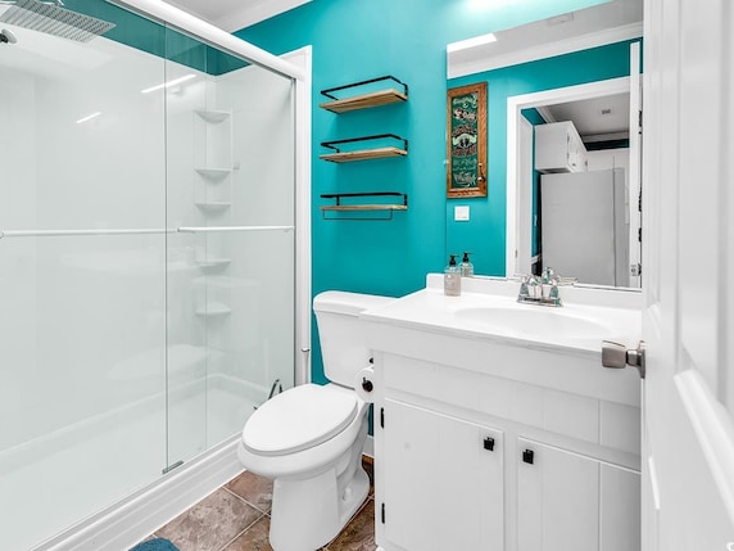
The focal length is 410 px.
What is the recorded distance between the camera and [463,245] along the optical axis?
1.74 metres

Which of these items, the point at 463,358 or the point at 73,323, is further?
the point at 73,323

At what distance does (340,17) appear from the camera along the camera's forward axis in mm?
2043

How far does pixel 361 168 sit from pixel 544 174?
2.81 ft

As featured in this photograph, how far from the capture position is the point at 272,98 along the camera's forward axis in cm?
214

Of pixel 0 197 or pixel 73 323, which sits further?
pixel 73 323

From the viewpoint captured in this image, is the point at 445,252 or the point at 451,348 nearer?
the point at 451,348

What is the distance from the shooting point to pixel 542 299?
152 centimetres

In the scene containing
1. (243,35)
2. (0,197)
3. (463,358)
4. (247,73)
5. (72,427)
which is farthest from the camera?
(243,35)

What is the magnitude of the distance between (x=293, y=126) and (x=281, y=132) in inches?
3.0

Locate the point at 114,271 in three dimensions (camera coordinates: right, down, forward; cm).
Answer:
(-108, -2, 171)

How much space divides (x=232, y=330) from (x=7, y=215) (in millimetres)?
1054

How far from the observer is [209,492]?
1.84m

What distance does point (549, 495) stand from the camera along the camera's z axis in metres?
1.11

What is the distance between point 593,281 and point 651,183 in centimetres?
98

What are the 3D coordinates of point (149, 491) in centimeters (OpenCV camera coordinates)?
(-88, 87, 162)

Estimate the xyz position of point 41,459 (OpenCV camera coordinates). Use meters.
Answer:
(-1.26, 0.71, 1.54)

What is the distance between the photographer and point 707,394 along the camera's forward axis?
291 millimetres

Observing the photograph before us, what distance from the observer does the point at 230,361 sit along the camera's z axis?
2119 millimetres

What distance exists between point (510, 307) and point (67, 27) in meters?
1.94

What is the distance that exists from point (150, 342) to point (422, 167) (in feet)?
4.83

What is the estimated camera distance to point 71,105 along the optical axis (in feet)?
5.11

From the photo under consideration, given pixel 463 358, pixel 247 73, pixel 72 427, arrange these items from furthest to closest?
pixel 247 73
pixel 72 427
pixel 463 358
